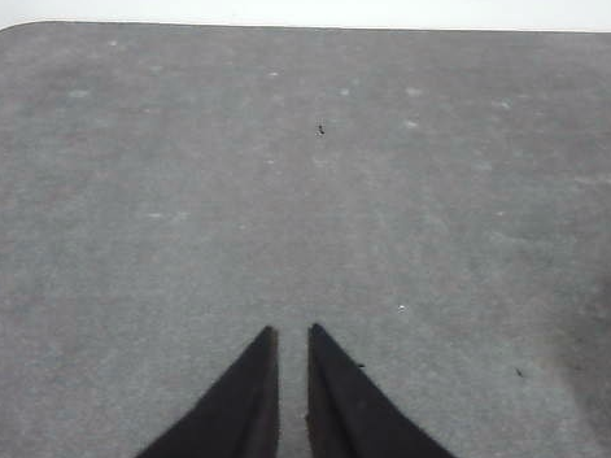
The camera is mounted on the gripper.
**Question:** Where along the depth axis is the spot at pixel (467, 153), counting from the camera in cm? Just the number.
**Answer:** 44.9

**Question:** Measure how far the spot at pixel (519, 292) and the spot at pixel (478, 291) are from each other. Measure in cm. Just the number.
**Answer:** 2.2

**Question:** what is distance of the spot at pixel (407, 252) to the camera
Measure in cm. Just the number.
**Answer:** 34.6

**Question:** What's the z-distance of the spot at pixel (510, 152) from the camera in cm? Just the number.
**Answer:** 45.4

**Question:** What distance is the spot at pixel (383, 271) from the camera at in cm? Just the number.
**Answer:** 33.0

